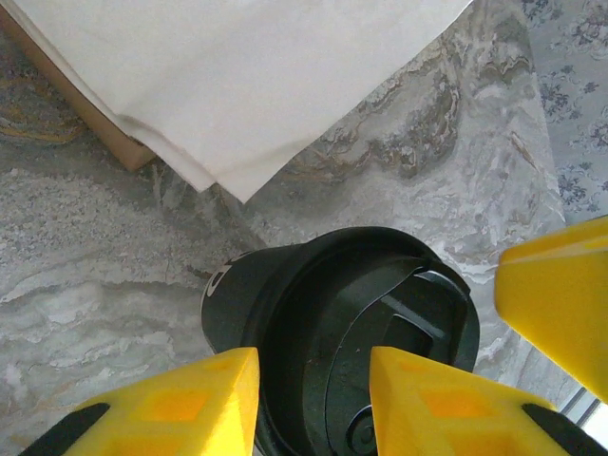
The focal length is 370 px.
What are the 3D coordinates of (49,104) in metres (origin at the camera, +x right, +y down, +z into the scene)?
(-0.121, -0.058, 0.172)

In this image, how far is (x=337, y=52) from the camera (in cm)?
16.3

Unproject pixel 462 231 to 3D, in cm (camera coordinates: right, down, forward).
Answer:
(13.1, 0.2, 31.8)

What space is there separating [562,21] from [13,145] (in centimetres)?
53.0

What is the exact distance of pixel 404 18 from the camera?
0.582 ft

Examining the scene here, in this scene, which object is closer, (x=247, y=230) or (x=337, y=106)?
(x=337, y=106)

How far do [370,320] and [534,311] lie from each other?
43mm

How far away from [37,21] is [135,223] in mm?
92

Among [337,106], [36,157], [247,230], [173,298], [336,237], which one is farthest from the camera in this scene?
[247,230]

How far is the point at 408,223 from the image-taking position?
0.939 feet

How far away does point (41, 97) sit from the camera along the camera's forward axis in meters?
0.170

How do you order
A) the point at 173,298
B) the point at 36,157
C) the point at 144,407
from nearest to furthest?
the point at 144,407 → the point at 36,157 → the point at 173,298

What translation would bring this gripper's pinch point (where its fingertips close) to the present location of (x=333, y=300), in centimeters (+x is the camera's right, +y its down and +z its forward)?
(0.6, -1.5, 1.3)

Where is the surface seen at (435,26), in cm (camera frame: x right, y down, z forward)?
(6.1, -9.7, 17.8)

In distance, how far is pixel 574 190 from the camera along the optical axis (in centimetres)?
46.5

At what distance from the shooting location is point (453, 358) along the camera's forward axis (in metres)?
0.123

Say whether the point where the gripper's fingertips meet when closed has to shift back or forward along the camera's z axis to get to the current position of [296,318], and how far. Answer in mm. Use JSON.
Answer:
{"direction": "forward", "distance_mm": 17}

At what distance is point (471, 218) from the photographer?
12.78 inches

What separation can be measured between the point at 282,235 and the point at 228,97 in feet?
0.340

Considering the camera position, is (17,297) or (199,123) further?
(17,297)

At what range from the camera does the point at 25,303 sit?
0.166 meters

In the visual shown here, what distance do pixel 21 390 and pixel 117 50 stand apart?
0.514 ft

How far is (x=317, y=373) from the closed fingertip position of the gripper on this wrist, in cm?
0.9

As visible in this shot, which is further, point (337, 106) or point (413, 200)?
point (413, 200)

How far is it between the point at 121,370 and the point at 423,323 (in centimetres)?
15.2

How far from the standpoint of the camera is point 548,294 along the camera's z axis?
8.7cm

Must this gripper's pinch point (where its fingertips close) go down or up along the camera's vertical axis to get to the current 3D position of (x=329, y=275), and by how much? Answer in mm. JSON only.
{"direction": "up", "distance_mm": 21}
